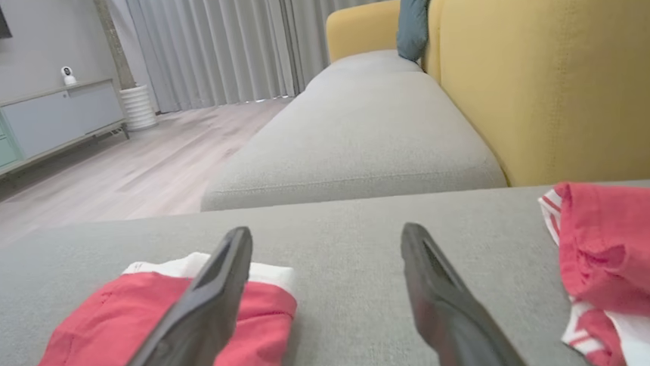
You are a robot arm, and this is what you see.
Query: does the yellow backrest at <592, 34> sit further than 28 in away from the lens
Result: No.
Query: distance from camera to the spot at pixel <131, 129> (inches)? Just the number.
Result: 131.1
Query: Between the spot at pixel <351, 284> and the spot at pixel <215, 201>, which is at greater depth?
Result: spot at pixel <215, 201>
